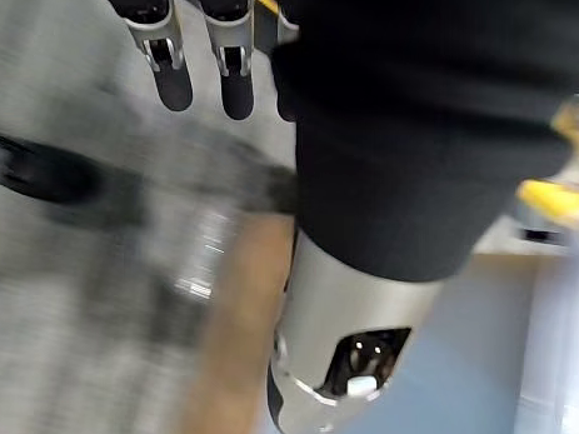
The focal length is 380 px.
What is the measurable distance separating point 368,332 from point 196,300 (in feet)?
1.733

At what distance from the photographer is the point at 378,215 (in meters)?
0.061

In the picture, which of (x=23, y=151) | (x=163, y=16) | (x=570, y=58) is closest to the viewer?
(x=570, y=58)

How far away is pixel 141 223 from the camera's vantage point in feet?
1.775

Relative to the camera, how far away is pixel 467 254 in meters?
0.066

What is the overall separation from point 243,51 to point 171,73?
34mm

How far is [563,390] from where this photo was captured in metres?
0.235

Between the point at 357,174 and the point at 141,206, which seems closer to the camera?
the point at 357,174

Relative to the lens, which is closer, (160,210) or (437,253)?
(437,253)

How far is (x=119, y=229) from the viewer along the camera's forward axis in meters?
0.528

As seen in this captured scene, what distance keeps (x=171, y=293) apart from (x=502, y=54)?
0.566m

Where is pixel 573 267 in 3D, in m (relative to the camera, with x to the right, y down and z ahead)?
(0.189, 0.033, 0.256)

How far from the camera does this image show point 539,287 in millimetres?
268

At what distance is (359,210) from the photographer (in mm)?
62

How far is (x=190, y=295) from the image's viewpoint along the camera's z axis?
568 mm

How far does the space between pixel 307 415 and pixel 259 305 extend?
0.496 m

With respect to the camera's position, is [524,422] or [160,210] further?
[160,210]

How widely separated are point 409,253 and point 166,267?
537 mm

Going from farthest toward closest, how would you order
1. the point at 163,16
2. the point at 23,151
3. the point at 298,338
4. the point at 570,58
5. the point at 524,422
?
the point at 23,151 → the point at 524,422 → the point at 163,16 → the point at 298,338 → the point at 570,58

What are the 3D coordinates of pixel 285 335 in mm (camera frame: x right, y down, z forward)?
(-1, 29, 93)

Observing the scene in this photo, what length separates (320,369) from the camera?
0.091 meters

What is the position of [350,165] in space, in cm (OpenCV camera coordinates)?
(0.9, -0.8, 5.8)
